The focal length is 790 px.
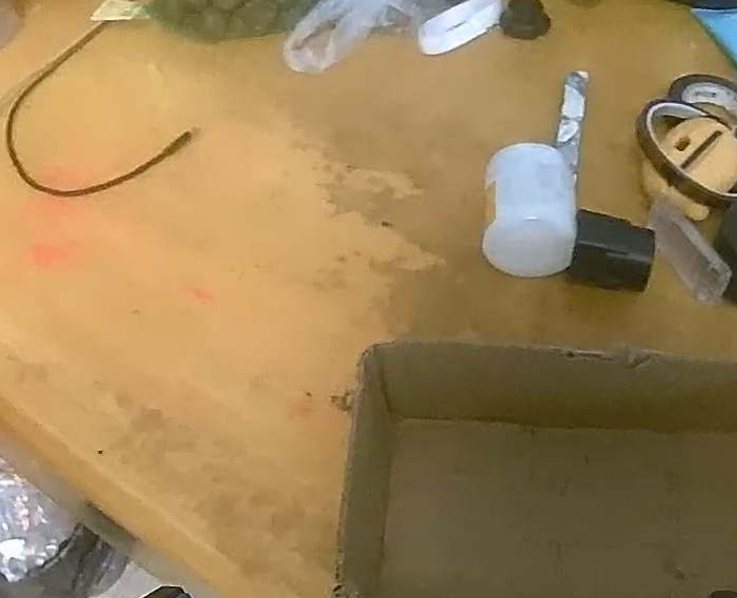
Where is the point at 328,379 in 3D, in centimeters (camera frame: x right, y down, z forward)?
(-2.2, 4.4, 43.0)

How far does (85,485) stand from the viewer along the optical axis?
40.7cm

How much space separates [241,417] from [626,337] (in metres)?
0.22

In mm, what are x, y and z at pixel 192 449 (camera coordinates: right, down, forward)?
(-96, 79, 414)

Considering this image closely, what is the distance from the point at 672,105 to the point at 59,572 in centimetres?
94.5

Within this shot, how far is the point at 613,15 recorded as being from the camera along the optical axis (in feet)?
2.01

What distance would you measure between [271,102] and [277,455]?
11.20 inches

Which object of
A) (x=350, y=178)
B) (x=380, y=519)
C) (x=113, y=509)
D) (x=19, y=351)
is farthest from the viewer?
(x=350, y=178)

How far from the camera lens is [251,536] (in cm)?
38.2

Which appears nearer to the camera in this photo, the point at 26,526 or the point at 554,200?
the point at 554,200

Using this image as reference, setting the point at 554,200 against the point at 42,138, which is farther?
the point at 42,138

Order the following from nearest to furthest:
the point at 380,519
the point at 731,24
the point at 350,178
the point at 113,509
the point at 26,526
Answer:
the point at 380,519, the point at 113,509, the point at 350,178, the point at 731,24, the point at 26,526

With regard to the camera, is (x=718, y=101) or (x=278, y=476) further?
(x=718, y=101)

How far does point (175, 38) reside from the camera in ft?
2.10

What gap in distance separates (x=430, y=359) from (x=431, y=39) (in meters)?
0.33

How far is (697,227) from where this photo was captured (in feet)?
1.49

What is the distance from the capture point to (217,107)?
22.72 inches

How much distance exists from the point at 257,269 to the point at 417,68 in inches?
8.39

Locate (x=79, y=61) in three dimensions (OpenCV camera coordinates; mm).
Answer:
(-256, -216, 641)

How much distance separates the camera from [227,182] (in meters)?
0.53

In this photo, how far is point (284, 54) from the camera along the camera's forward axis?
1.992 feet

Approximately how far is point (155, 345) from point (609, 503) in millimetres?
273

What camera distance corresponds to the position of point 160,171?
1.778ft
